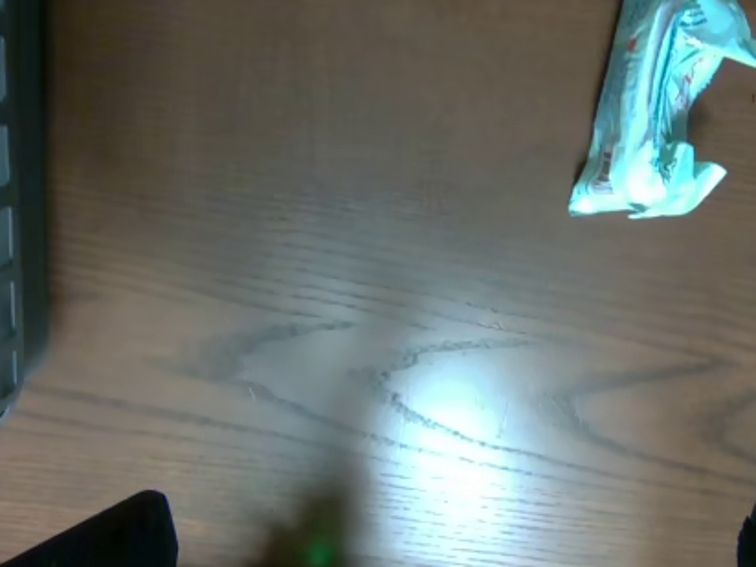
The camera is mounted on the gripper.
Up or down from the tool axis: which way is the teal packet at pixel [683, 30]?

up

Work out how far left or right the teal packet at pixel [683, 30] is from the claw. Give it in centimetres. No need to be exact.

right: 10

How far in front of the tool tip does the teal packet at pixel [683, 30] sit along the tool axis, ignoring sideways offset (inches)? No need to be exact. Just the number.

8

